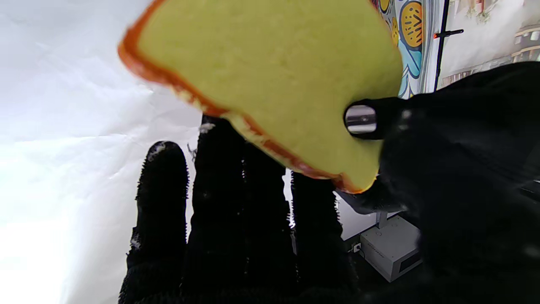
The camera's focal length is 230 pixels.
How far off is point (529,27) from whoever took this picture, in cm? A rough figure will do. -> Roughly 241 centimeters
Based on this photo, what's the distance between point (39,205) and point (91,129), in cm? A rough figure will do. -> Roughly 23 centimeters
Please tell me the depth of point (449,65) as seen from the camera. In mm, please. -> Roughly 2223 millimeters
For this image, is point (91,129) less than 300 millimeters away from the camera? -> No
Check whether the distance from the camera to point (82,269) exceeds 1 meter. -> No
